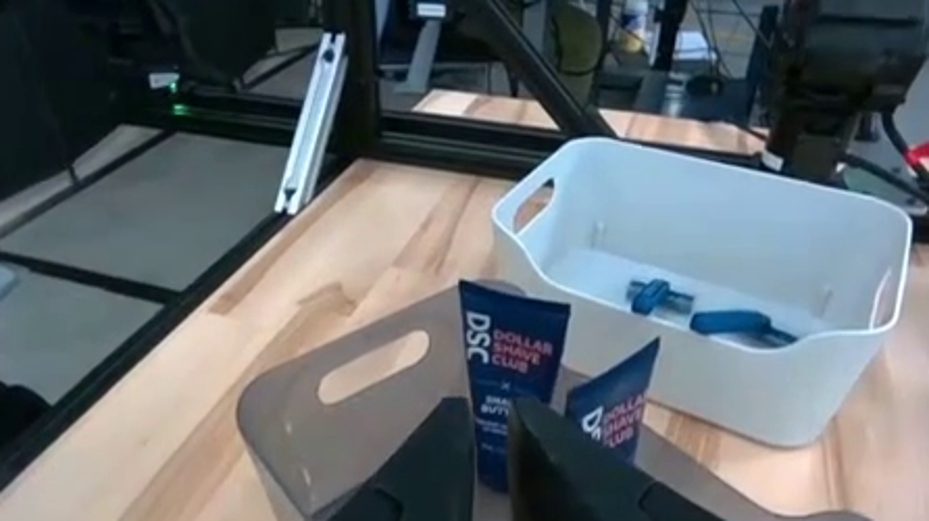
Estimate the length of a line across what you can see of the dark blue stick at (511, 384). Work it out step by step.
Actual span ≈ 3.7 cm
Endpoints: (470, 387), (556, 381)
Span in pixels = √((556 − 470)² + (387 − 381)²) = 86 px
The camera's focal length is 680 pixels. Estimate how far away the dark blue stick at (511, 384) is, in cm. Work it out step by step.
Distance from the camera = focal length × actual span / span in pixels = 680 × 3.7 / 86 = 29.3 cm
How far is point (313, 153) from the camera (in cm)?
54.2
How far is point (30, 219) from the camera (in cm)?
224.2
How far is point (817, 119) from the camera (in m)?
0.47
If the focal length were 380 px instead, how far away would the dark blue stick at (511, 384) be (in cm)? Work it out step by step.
Distance from the camera = focal length × actual span / span in pixels = 380 × 3.7 / 86 = 16.3 cm
